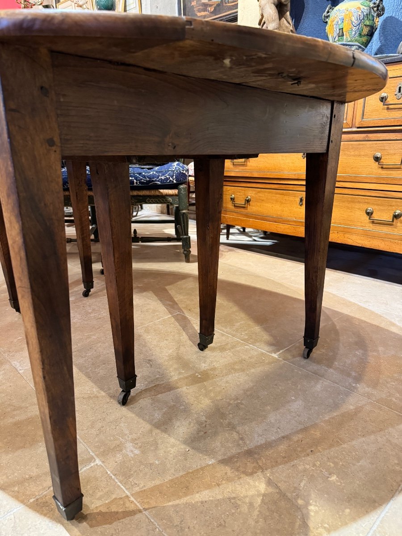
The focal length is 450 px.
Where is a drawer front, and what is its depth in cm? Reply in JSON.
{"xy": [264, 203], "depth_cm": 212.0}
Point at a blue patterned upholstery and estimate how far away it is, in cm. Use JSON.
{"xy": [146, 177], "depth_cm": 201.9}
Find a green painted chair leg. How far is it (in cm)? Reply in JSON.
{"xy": [184, 220], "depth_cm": 214.4}
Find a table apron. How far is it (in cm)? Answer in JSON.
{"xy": [178, 113], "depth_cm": 89.2}
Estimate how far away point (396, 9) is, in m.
1.940
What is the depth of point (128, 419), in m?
1.127
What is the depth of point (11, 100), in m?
0.775
